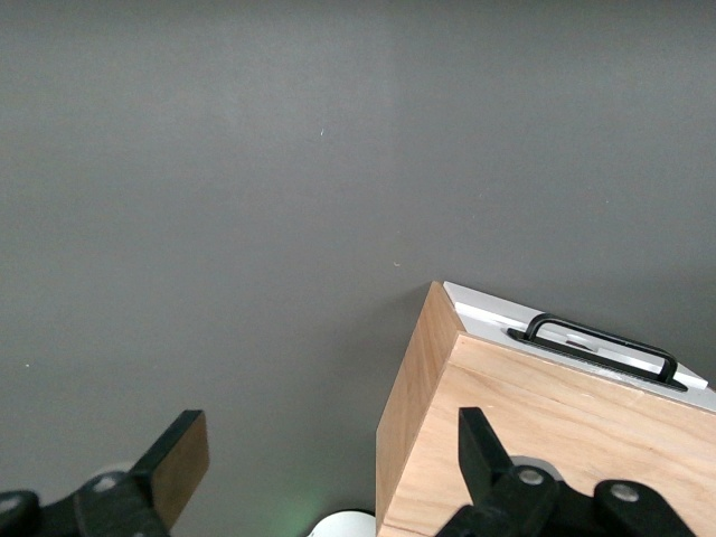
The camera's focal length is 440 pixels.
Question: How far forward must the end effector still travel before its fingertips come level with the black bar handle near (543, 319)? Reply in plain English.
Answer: For the fingertips to be even with the black bar handle near (543, 319), the arm must advance 11.5 in.

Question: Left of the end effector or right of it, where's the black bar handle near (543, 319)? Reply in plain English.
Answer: To grasp the black bar handle near (543, 319), the jaws have to slide right.

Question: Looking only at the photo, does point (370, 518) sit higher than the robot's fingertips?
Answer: No.

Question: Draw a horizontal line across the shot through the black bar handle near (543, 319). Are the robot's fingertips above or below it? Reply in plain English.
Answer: The robot's fingertips appear below the black bar handle near (543, 319) in the shot.

